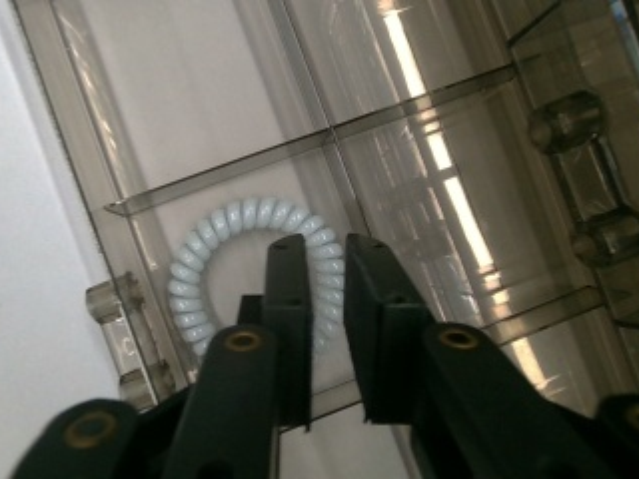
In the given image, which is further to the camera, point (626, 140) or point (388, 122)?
point (388, 122)

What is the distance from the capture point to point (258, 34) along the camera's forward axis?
0.137 meters

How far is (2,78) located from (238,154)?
2.93 inches

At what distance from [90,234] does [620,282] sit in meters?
0.139

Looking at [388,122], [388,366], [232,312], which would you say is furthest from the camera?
[388,122]

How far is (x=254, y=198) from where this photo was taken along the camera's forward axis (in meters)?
0.134

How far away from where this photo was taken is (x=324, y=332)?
0.122m

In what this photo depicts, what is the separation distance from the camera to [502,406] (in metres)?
0.057

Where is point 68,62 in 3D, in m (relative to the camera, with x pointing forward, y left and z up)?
(0.127, 0.077, 0.054)

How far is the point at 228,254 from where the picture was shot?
0.418 feet

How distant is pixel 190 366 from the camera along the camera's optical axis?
0.125 m

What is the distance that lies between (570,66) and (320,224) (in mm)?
71

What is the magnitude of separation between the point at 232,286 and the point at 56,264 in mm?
54

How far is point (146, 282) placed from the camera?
12.9cm

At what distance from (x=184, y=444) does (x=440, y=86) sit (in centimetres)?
13.3

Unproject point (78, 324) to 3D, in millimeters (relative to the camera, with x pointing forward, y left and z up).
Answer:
(125, 72, -26)

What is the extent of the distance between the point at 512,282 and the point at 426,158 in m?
0.049

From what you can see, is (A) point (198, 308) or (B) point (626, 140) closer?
(B) point (626, 140)

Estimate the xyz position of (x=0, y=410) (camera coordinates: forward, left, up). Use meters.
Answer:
(0.121, 0.094, -0.050)

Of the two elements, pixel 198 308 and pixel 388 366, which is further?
pixel 198 308

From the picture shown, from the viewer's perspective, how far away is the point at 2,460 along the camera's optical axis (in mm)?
120

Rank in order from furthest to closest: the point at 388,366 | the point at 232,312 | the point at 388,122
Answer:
the point at 388,122 > the point at 232,312 > the point at 388,366

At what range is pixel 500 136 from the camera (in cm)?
14.8
